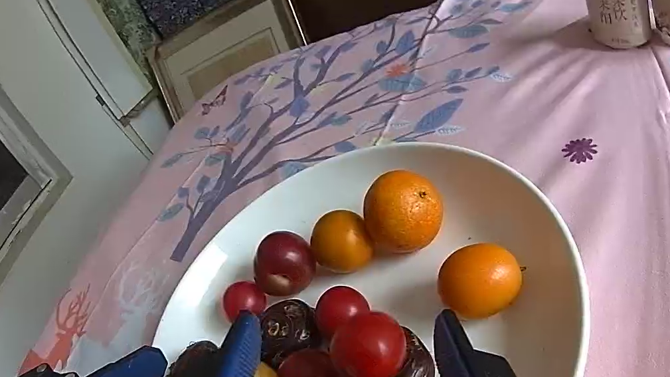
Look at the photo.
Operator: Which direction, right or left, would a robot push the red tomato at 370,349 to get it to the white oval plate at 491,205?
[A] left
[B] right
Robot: [B]
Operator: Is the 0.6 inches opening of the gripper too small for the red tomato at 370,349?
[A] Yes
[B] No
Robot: [A]
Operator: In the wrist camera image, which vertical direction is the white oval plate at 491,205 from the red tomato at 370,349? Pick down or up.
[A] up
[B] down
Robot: [A]
